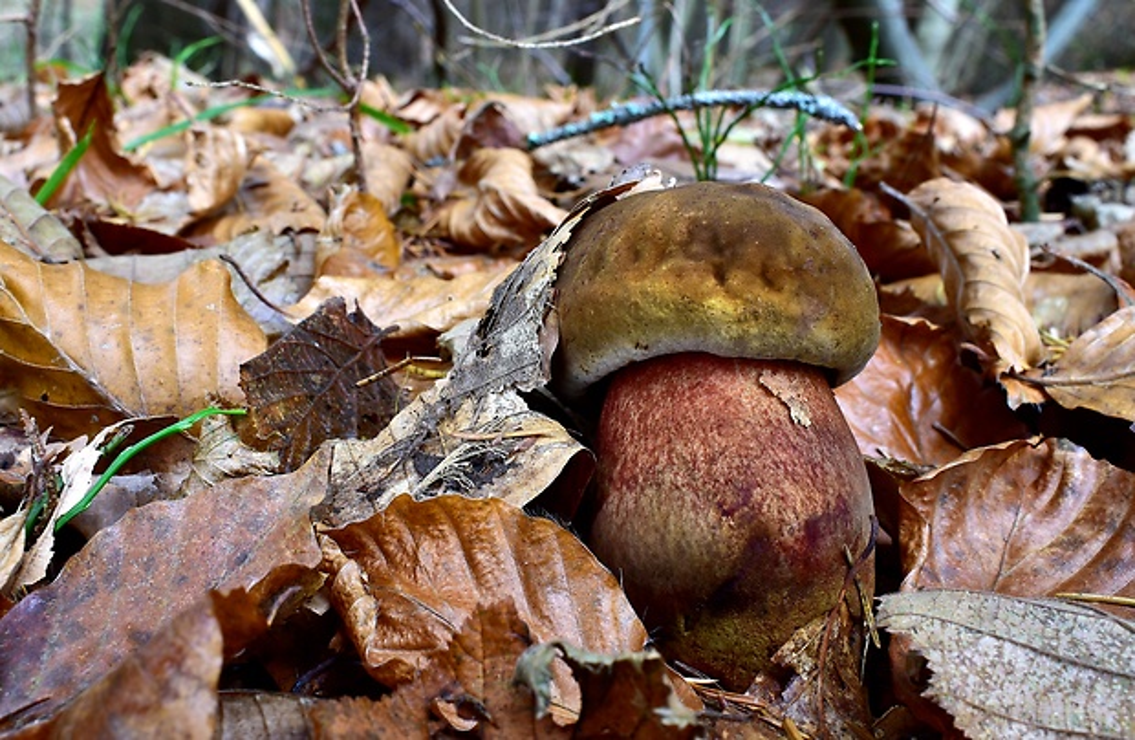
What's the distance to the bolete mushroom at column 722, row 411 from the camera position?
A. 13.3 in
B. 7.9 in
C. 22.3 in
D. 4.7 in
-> B
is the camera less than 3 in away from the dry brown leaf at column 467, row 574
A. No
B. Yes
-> A
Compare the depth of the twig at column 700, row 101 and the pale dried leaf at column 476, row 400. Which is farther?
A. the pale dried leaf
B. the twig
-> B
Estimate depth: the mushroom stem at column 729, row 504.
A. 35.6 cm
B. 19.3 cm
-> B
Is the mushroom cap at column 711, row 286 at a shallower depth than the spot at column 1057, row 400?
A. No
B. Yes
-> B
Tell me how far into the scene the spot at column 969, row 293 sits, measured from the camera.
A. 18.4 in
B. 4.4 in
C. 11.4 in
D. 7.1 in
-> C
